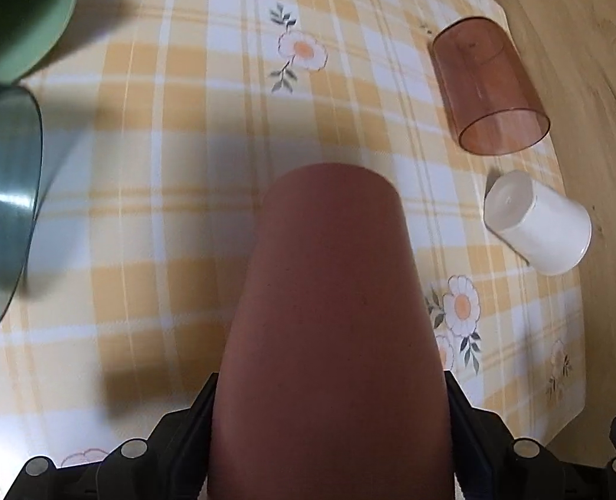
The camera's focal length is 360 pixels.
the surface at (x=355, y=55) depth value (meters): 0.204
the reddish-brown cup at pixel (x=332, y=351) / the surface at (x=355, y=55) distance (meters): 0.193
the checked tablecloth at pixel (x=191, y=173) depth from viewpoint (meters): 0.139
the reddish-brown cup at pixel (x=332, y=351) camera depth (meters): 0.078
